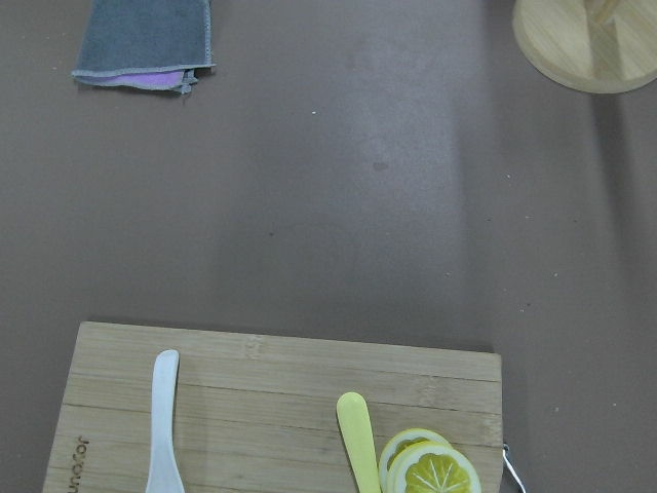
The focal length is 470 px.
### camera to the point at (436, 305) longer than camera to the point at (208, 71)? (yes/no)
No.

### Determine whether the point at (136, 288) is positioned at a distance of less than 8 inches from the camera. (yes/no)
No.

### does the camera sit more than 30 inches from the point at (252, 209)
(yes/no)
No.

